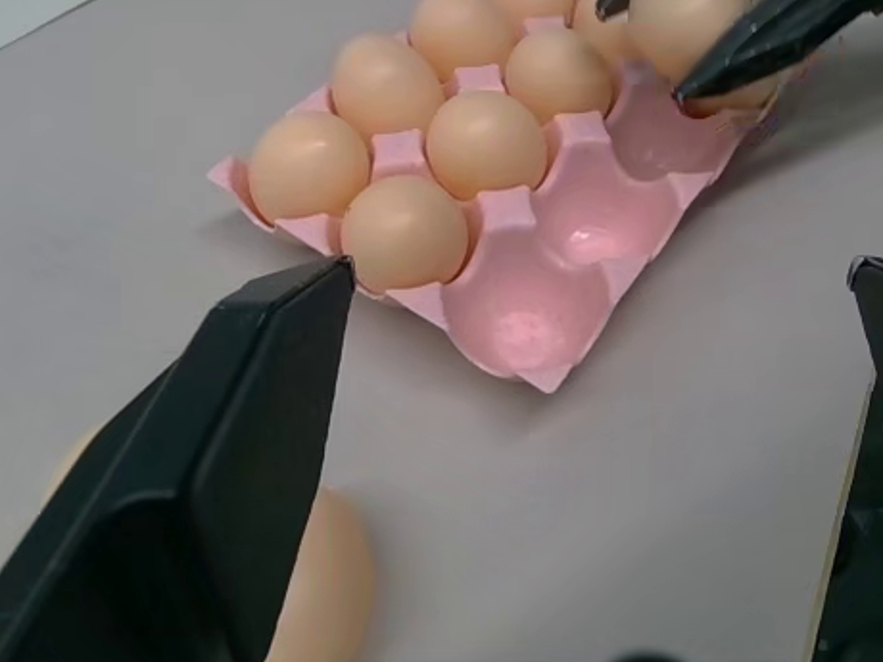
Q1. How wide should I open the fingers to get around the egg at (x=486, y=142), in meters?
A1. Roughly 0.039 m

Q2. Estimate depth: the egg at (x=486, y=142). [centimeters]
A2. Roughly 24.0 cm

